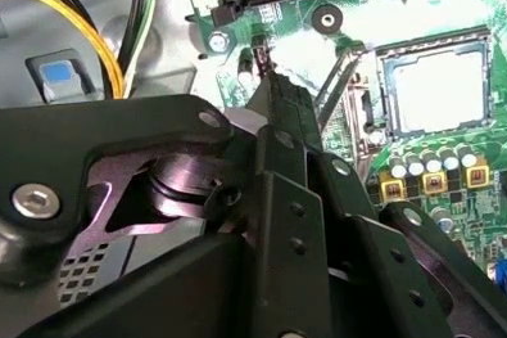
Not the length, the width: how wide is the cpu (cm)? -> 4.0
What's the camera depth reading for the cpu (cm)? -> 19.9
